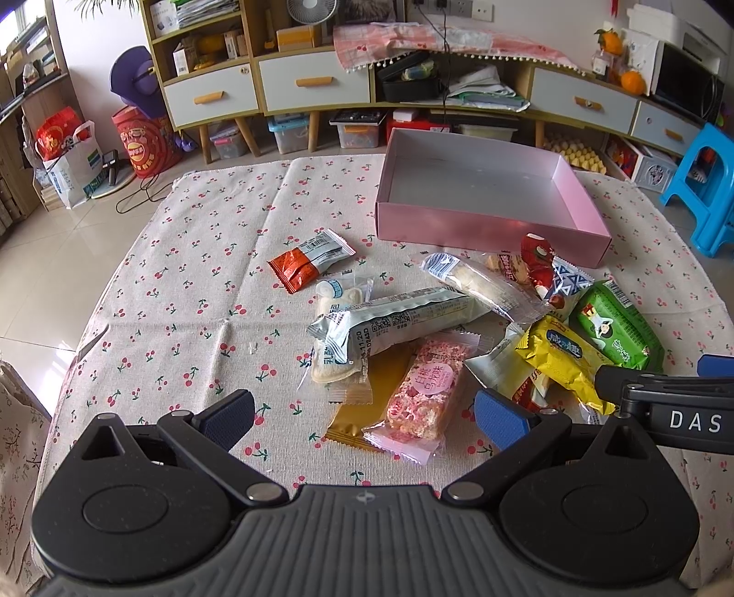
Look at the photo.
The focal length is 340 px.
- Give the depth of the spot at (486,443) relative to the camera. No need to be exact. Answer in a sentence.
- The distance from the camera to the spot at (486,443) is 21cm.
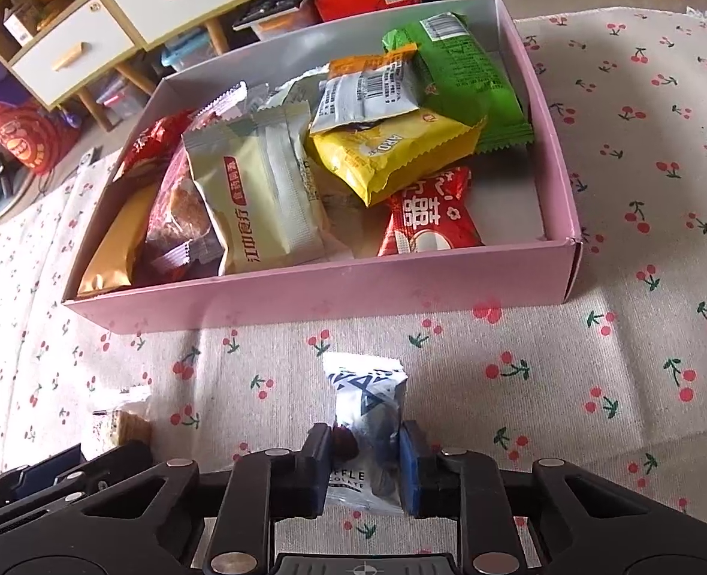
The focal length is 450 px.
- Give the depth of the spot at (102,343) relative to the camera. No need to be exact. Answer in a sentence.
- The distance from the camera to the spot at (102,343) is 25cm.
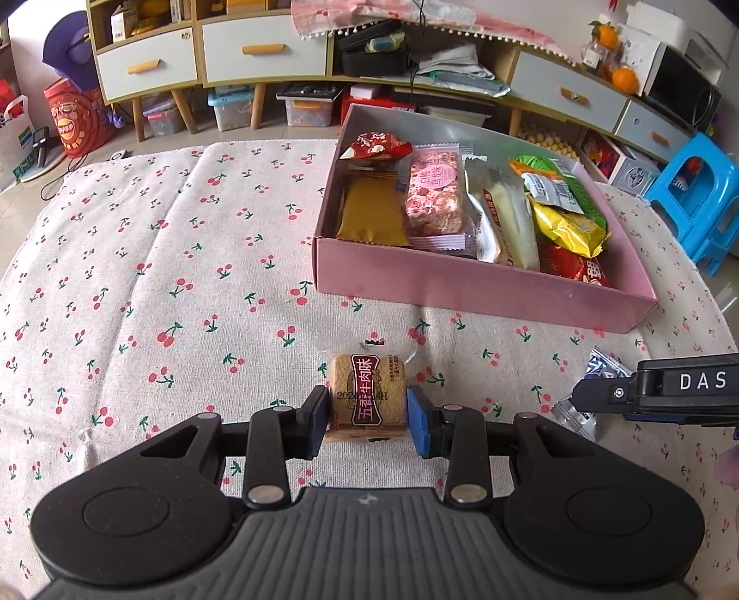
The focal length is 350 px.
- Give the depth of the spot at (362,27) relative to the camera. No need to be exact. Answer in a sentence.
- The distance from the camera to the spot at (362,27) is 69cm.
